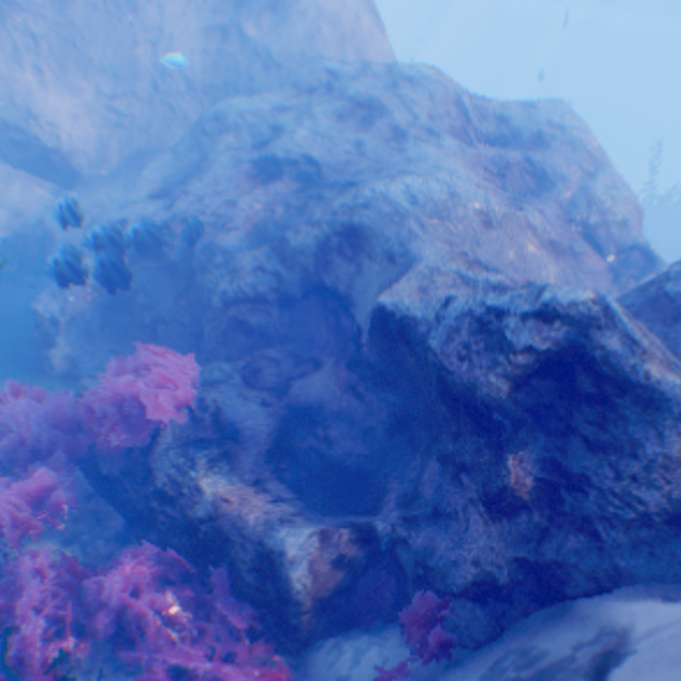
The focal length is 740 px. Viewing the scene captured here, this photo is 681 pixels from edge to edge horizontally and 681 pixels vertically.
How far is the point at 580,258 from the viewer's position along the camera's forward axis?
11.5 meters

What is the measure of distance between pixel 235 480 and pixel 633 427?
3.98 metres

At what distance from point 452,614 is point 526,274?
4.92 m

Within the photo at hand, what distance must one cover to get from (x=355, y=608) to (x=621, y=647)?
3551 millimetres

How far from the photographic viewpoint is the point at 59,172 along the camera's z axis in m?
16.8

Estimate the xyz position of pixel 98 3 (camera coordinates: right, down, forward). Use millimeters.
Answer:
(-4407, -6242, 17108)

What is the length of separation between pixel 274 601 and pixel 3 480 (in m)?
3.48

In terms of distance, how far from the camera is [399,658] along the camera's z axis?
6.43 m

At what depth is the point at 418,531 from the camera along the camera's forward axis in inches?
270

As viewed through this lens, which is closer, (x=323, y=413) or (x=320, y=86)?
(x=323, y=413)

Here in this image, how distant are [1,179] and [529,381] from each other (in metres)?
13.1

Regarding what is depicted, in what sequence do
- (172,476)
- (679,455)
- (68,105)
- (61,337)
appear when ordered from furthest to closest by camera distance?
1. (68,105)
2. (61,337)
3. (172,476)
4. (679,455)

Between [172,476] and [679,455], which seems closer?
[679,455]

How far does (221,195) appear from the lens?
12.8 m

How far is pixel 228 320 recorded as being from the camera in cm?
1058

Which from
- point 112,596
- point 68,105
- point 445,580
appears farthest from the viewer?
point 68,105

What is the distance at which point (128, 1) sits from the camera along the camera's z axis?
17172mm

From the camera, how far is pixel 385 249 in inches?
361

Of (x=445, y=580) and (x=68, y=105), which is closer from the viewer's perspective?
(x=445, y=580)

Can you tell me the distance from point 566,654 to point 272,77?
14601 mm

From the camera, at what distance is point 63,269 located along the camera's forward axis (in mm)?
10676

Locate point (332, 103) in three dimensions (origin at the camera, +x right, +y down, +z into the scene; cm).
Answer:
(2, -379, 1359)

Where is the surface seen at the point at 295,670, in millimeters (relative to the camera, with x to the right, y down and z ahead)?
(-446, 3216, 6949)
